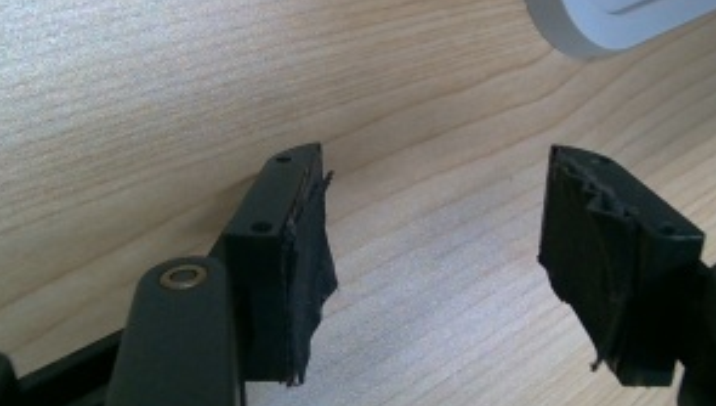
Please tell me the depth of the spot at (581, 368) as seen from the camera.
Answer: 15.8 centimeters.
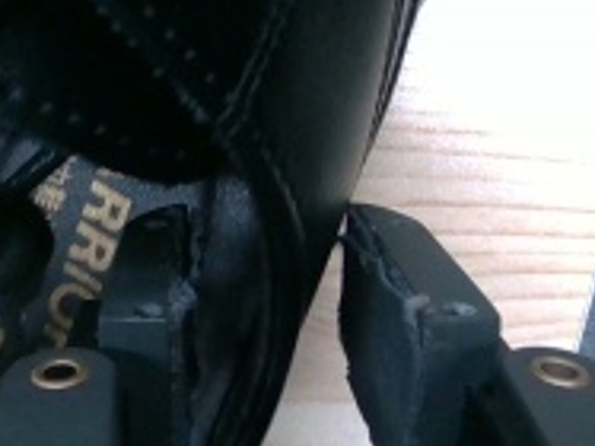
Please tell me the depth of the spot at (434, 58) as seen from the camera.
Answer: 14.6 centimeters.
